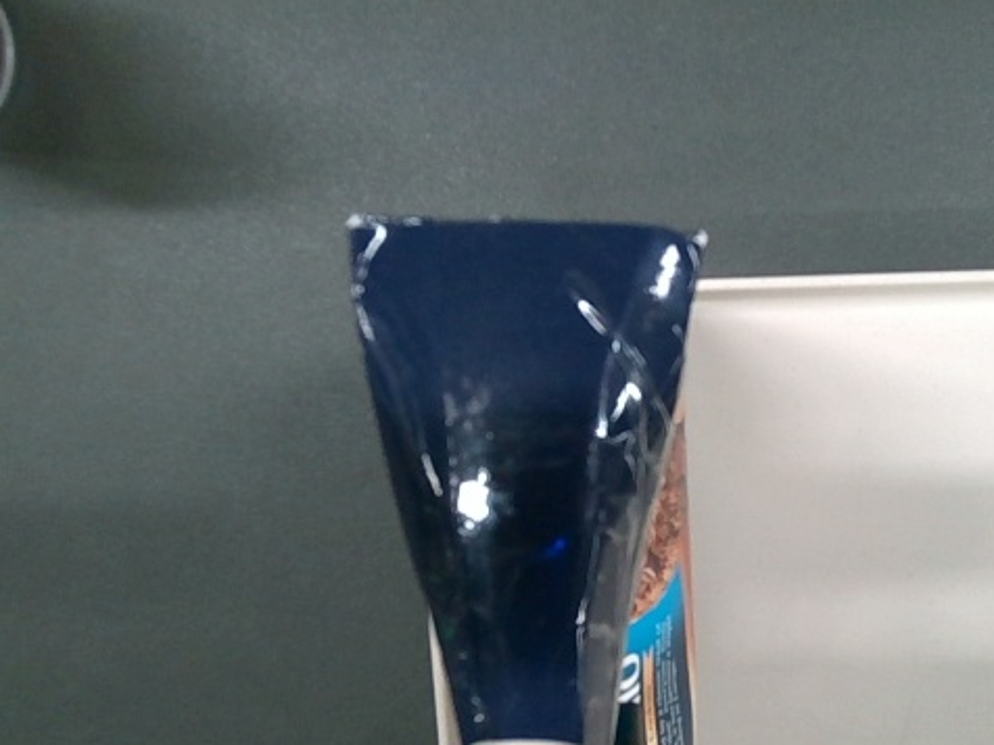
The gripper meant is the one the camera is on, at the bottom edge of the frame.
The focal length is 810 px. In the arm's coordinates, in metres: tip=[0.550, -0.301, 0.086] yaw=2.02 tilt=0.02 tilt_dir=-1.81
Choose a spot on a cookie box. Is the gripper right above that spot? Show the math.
Cookie box: pixel (521, 443)
Spot straight below the gripper: (583, 594)
Gap right in the picture ≈ 0.002 m
Gap up in the picture ≈ 0.066 m
Picture right, in the arm's axes = (cos(yaw), sin(yaw)) = (cos(2.02), sin(2.02)) = (-0.434, 0.901)
Picture up, in the arm's axes = (-sin(yaw), cos(yaw)) = (-0.901, -0.434)
Move = gap right × picture right + gap up × picture up = 0.002 × (-0.434, 0.901) + 0.066 × (-0.901, -0.434) = (-0.060, -0.027) m
New position = tip + move = (0.550, -0.301) + (-0.060, -0.027) = (0.490, -0.328) m
Distance to move = √((-0.060)² + (-0.027)²) = 0.066 m
Lined up (within 0.02 m)? 0.066 ≥ 0.02, so no
